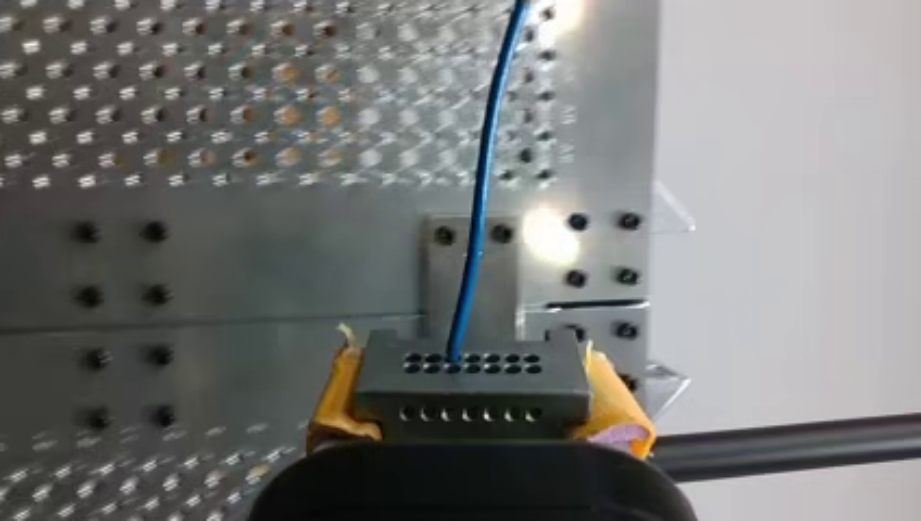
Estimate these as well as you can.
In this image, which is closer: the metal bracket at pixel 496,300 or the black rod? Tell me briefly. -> The metal bracket is nearer the lens.
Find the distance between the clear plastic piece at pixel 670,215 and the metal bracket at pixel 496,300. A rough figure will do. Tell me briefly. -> About 116 mm apart.
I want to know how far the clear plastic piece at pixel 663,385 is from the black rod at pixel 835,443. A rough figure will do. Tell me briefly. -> The distance is about 140 mm.
